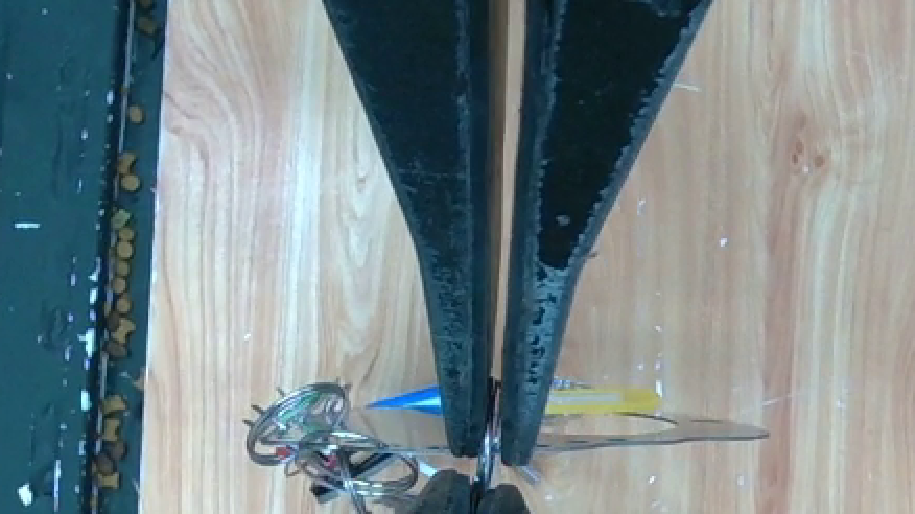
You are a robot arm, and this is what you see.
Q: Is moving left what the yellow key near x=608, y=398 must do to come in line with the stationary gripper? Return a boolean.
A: true
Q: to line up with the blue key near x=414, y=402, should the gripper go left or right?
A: left
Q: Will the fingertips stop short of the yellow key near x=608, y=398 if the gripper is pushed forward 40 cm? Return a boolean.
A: false
